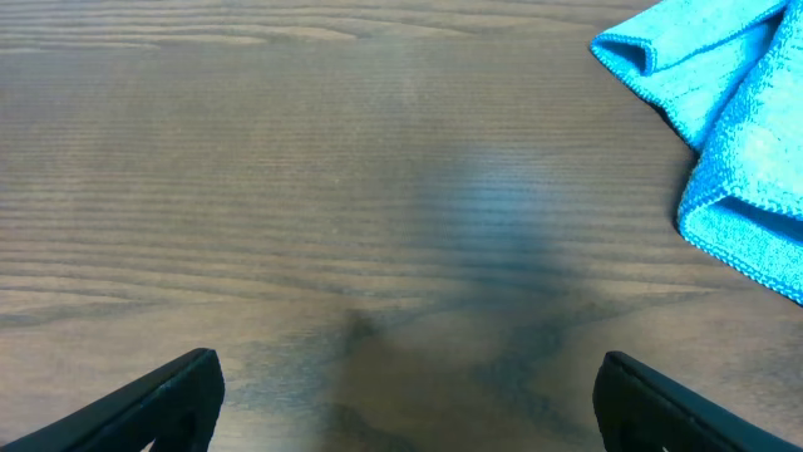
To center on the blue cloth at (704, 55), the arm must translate right.
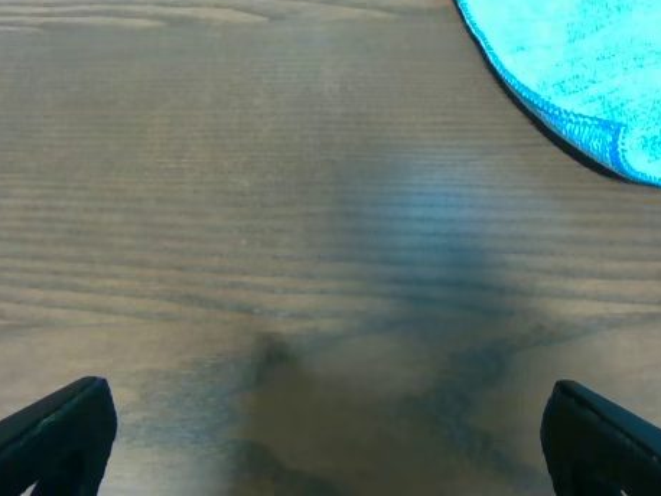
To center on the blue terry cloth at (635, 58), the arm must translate right.
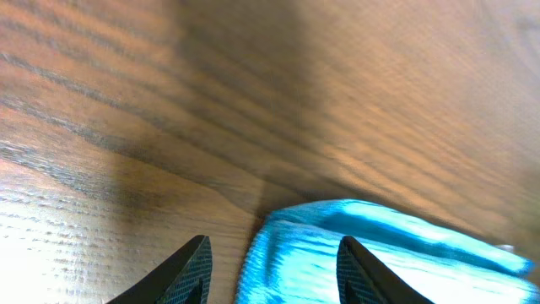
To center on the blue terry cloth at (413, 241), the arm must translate right.
